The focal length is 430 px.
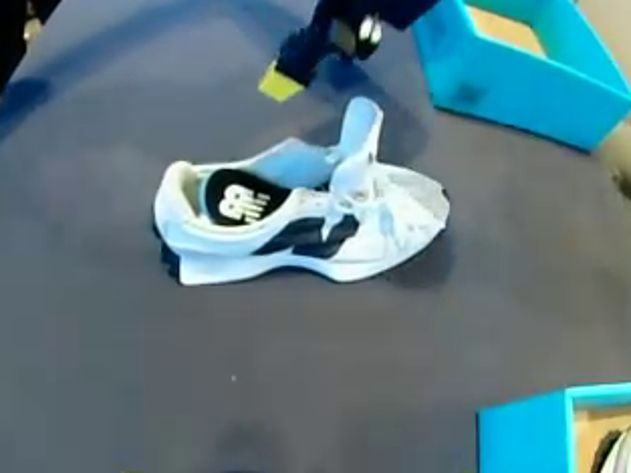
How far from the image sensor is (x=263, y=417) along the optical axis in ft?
1.16

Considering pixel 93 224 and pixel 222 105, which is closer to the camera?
pixel 93 224

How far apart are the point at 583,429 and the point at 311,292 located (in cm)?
35.2

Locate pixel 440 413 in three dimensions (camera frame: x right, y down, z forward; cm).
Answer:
(12.5, 16.9, 37.7)

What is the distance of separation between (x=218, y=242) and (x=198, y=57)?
0.35 metres

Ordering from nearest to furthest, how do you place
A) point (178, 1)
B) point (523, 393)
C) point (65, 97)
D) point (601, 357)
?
1. point (523, 393)
2. point (601, 357)
3. point (65, 97)
4. point (178, 1)

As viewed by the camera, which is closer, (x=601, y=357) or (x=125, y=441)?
(x=125, y=441)

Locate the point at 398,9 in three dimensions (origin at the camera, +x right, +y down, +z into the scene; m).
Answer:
(0.048, -0.136, 0.221)

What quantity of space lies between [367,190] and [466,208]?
0.579 feet

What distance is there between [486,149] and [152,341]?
48.5 cm

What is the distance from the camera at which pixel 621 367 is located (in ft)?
1.43

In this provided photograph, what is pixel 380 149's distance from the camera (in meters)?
0.52

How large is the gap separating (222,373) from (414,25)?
24.83 inches

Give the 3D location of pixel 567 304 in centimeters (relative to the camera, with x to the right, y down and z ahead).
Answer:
(31.6, 7.0, 46.1)

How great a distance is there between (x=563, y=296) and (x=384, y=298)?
244 millimetres

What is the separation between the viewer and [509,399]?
0.39 metres

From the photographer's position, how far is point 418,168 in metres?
0.51

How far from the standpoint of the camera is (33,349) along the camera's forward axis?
347mm

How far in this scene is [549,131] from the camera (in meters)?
0.58

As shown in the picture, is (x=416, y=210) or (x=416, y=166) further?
(x=416, y=166)

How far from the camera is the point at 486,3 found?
0.75 m

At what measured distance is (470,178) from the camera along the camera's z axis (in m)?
0.52

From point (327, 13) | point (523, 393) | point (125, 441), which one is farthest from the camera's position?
point (523, 393)
